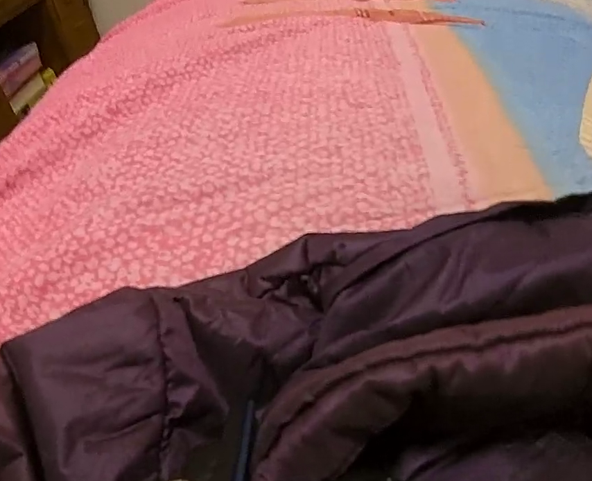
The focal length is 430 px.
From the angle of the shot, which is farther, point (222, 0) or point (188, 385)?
point (222, 0)

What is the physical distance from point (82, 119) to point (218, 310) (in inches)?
8.75

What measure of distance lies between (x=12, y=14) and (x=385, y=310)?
1710 millimetres

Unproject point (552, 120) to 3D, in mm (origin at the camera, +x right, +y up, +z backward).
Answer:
(176, 89, -248)

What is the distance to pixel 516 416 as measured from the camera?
9.0 cm

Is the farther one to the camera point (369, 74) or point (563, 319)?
point (369, 74)

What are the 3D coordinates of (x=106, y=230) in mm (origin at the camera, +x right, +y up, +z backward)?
(-88, 7, -183)

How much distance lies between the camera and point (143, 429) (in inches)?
3.82

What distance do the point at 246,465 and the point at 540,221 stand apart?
0.12m

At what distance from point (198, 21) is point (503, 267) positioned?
43.4 centimetres

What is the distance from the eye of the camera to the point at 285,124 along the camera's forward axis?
23.6 cm

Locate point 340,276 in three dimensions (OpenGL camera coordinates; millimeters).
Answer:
(13, -11, -128)

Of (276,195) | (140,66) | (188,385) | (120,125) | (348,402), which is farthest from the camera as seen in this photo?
(140,66)

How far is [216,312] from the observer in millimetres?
119

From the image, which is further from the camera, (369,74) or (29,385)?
(369,74)

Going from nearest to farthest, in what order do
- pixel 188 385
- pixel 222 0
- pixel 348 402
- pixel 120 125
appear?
pixel 348 402
pixel 188 385
pixel 120 125
pixel 222 0

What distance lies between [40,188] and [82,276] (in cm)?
9.0

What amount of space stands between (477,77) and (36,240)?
1.026 ft

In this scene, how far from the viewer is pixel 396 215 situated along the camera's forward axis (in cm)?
18.6

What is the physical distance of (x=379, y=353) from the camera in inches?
3.59

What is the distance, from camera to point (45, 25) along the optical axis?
4.519ft

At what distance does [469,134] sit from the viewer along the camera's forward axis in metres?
0.23

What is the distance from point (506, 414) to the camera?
0.09m
